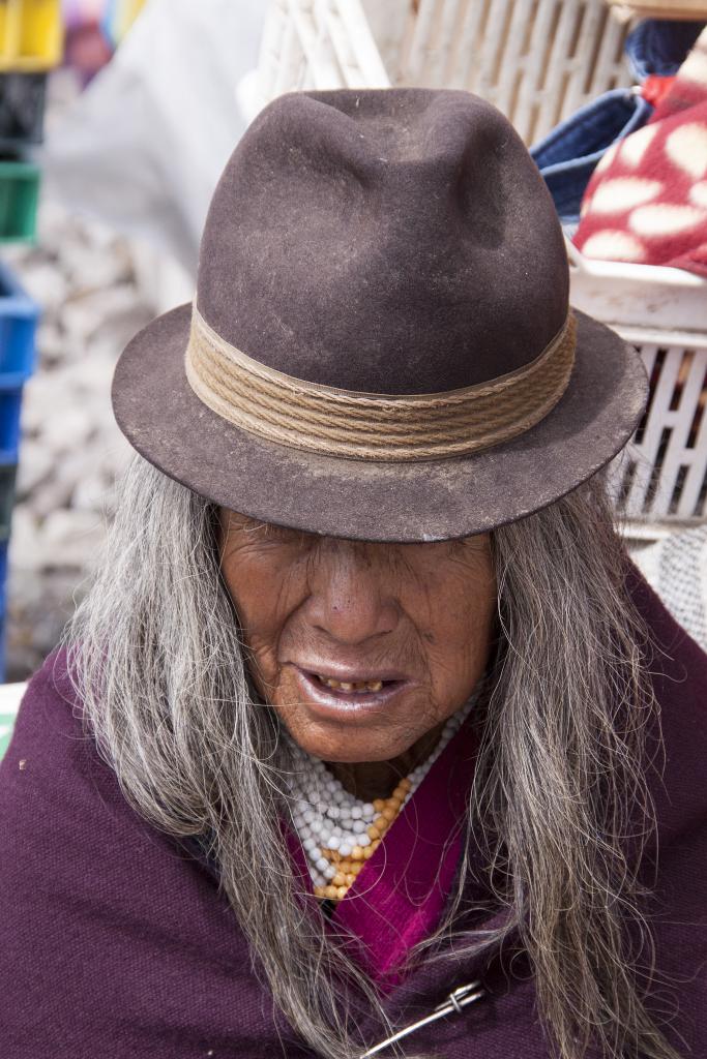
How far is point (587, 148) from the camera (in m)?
2.549
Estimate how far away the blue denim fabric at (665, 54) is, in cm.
262.9
